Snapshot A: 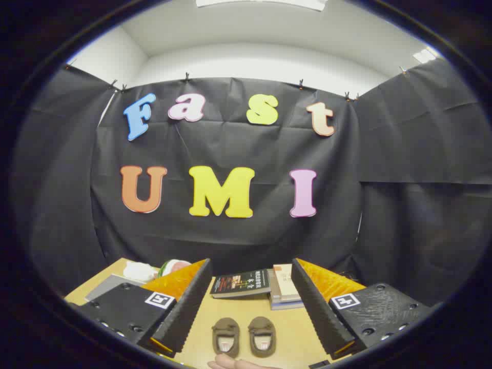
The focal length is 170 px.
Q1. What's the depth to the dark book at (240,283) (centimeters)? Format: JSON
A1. {"estimate_cm": 60.0}

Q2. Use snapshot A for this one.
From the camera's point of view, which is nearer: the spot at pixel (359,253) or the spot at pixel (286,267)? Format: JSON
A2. {"estimate": "spot at pixel (286,267)"}

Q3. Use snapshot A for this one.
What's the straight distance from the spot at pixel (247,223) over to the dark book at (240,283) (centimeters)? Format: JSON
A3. {"estimate_cm": 38.8}

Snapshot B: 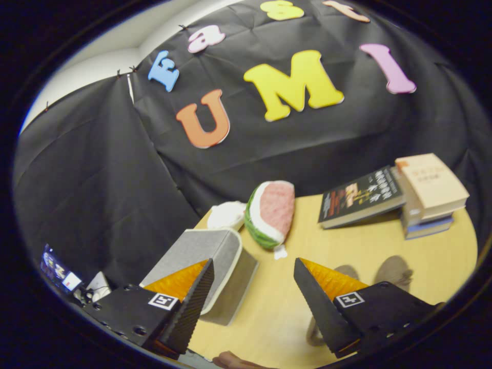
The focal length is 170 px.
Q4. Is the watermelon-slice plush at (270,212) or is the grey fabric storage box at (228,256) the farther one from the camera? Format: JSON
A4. {"estimate": "watermelon-slice plush"}

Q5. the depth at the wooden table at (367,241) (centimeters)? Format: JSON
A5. {"estimate_cm": 32.7}

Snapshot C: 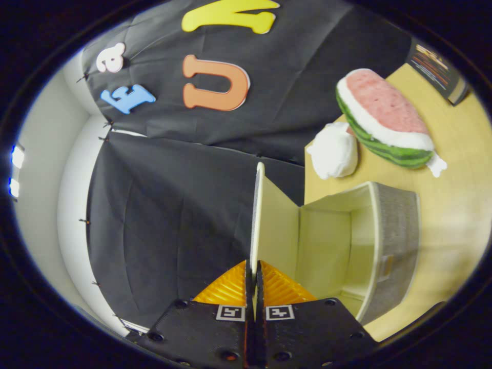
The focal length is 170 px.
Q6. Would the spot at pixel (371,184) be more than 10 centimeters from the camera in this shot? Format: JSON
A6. {"estimate": true}

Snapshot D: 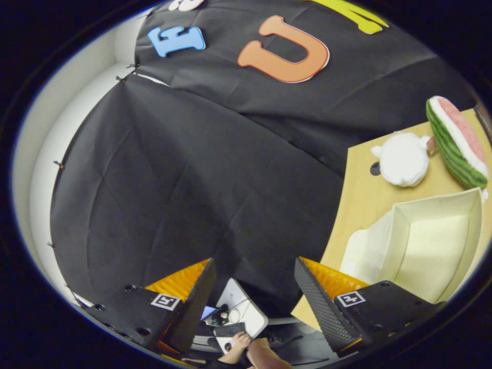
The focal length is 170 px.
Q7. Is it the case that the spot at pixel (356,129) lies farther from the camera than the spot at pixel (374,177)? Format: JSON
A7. {"estimate": true}

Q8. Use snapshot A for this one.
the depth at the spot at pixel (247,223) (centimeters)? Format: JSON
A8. {"estimate_cm": 89.5}

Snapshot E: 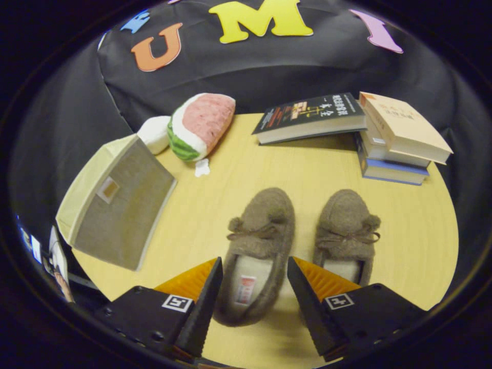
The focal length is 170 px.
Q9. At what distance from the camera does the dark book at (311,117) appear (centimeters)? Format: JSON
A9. {"estimate_cm": 31.7}

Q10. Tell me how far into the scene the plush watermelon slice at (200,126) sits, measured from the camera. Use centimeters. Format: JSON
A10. {"estimate_cm": 37.3}

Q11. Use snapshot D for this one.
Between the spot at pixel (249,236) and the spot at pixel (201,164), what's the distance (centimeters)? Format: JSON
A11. {"estimate_cm": 49.2}

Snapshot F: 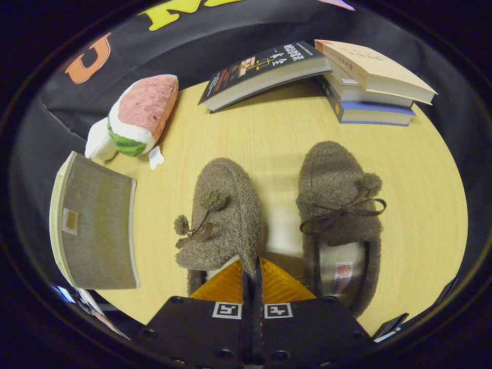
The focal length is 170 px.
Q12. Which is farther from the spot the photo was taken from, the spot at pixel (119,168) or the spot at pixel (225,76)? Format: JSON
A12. {"estimate": "spot at pixel (119,168)"}

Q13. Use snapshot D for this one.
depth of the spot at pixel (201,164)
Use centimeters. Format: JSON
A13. {"estimate_cm": 78.1}

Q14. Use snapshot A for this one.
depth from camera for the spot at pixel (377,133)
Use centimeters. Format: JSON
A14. {"estimate_cm": 75.1}

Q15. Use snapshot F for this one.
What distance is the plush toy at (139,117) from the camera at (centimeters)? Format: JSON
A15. {"estimate_cm": 26.3}

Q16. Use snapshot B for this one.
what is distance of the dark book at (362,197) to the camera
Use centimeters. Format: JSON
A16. {"estimate_cm": 39.0}

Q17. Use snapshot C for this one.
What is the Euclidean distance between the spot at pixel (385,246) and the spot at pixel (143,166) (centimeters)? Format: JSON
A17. {"estimate_cm": 122.0}

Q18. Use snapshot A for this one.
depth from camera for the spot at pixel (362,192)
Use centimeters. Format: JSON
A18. {"estimate_cm": 91.7}

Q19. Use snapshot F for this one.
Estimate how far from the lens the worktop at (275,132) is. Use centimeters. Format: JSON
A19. {"estimate_cm": 26.2}

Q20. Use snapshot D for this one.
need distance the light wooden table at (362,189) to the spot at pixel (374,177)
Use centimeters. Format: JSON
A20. {"estimate_cm": 7.0}

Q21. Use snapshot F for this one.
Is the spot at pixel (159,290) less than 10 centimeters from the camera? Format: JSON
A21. {"estimate": false}

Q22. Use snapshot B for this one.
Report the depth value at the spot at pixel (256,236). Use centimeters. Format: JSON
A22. {"estimate_cm": 44.8}

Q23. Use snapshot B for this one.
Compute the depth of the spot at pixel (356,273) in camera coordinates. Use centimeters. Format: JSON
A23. {"estimate_cm": 25.9}

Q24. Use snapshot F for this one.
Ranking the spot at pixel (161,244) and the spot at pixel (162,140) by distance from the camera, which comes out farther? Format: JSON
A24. {"estimate": "spot at pixel (162,140)"}

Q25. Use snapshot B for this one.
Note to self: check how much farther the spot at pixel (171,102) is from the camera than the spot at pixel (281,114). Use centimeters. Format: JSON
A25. {"estimate_cm": 20.0}

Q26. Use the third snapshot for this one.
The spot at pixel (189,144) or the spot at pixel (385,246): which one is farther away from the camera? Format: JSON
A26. {"estimate": "spot at pixel (189,144)"}

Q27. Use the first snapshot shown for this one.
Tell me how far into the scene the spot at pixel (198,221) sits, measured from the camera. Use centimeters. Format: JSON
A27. {"estimate_cm": 88.2}

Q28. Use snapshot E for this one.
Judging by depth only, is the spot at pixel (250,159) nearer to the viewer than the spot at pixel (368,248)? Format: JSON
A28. {"estimate": false}

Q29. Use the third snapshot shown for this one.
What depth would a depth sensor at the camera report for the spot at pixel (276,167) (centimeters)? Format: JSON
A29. {"estimate_cm": 102.1}

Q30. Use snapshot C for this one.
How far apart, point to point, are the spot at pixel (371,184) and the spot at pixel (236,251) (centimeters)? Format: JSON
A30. {"estimate_cm": 95.3}

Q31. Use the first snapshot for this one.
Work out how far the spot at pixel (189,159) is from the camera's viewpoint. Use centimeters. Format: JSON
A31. {"estimate_cm": 90.2}

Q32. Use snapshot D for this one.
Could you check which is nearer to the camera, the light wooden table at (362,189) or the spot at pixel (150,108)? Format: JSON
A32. {"estimate": "light wooden table at (362,189)"}

